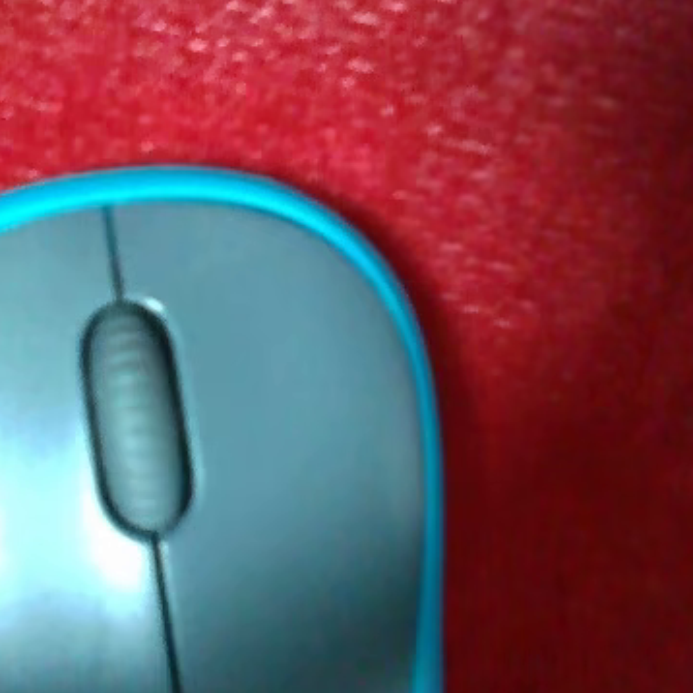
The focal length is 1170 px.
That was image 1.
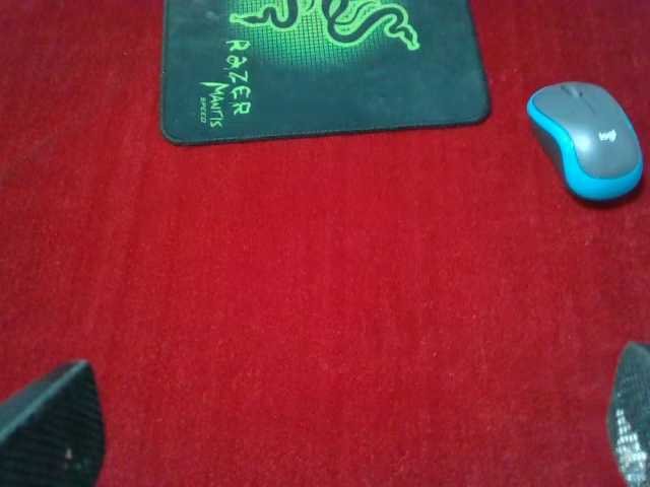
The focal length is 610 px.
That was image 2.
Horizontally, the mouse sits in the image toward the right.
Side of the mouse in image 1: left.
